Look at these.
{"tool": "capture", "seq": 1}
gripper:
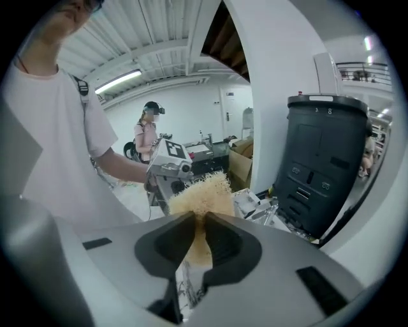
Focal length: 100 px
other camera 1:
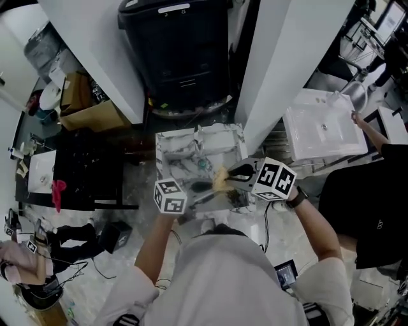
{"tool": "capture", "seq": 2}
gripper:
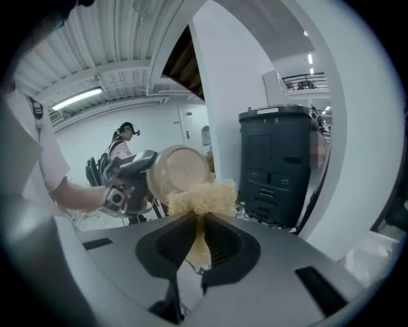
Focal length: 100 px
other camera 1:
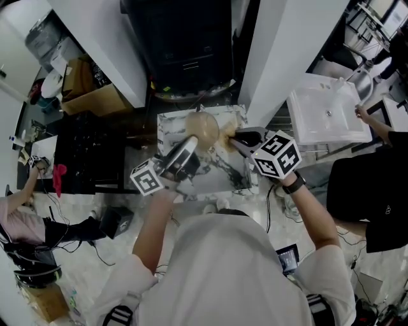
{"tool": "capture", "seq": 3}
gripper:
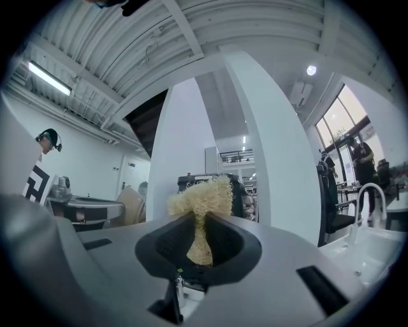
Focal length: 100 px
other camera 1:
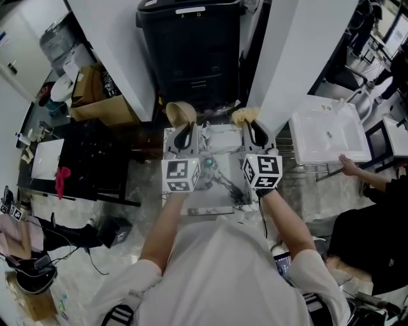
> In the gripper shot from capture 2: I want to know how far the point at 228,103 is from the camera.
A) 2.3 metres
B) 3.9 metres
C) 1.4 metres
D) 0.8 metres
D)
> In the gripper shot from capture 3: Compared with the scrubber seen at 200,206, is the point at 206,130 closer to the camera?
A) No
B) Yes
A)
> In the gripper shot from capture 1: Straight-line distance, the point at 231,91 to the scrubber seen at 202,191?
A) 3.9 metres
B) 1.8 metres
A)
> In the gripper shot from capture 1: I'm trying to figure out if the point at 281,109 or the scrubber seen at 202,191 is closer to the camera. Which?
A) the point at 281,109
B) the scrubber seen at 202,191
B)
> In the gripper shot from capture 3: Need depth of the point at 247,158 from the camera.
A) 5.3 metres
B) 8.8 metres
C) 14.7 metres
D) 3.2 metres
A)
